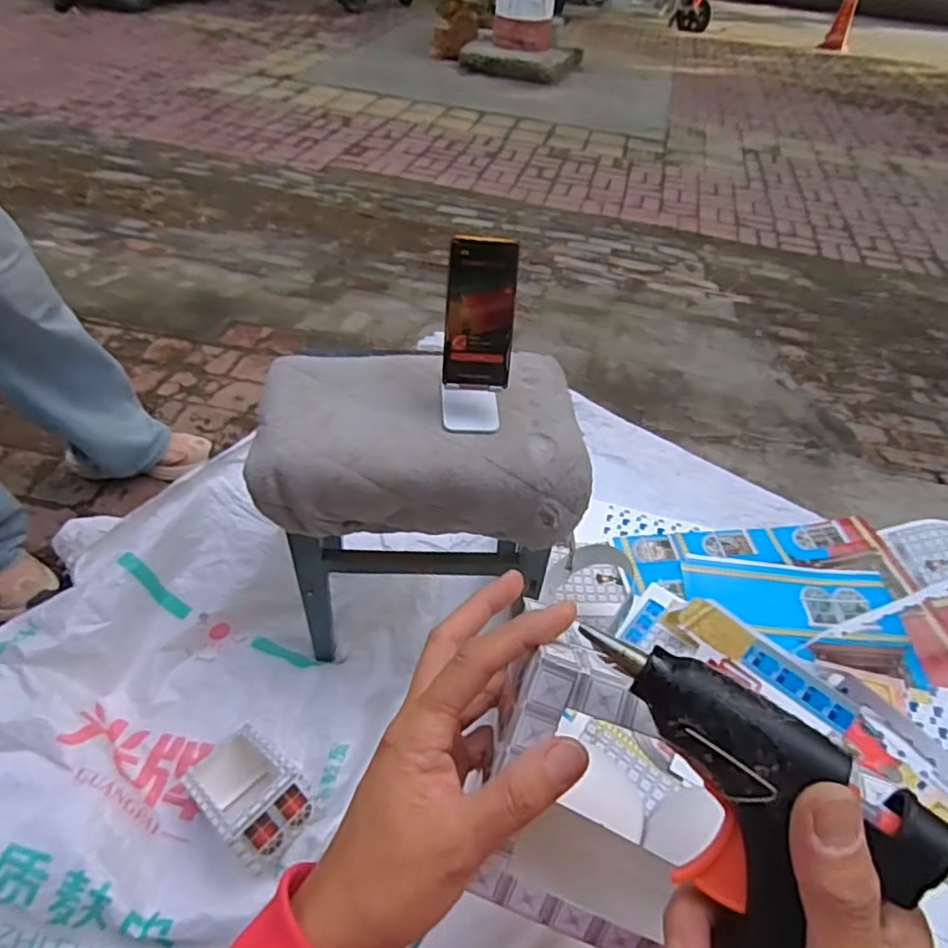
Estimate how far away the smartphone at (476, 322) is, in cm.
70.5
